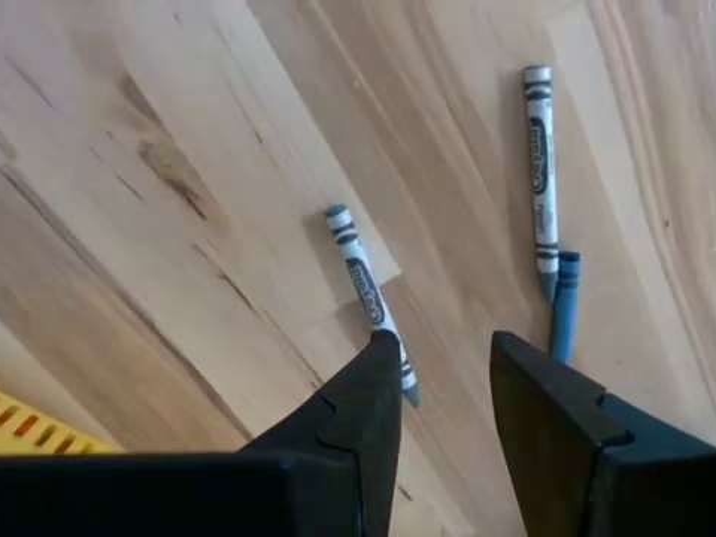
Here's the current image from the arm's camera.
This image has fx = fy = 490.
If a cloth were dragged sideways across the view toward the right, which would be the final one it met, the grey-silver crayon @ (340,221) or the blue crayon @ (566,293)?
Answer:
the blue crayon
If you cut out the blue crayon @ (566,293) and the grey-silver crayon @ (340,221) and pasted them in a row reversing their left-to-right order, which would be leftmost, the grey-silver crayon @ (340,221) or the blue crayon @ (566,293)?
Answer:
the blue crayon
